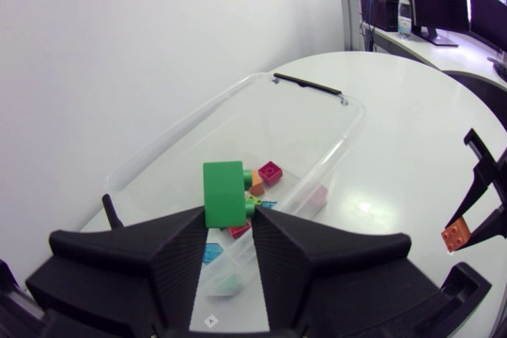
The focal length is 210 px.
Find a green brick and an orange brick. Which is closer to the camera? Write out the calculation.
Green brick: pixel (222, 173), depth ~ 10.1 cm
Orange brick: pixel (258, 187), depth ~ 35.1 cm
Comparison: 10.1 < 35.1
Closer to the camera: green brick
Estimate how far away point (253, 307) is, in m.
0.237
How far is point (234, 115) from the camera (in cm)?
31.5
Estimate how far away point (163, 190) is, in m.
0.285
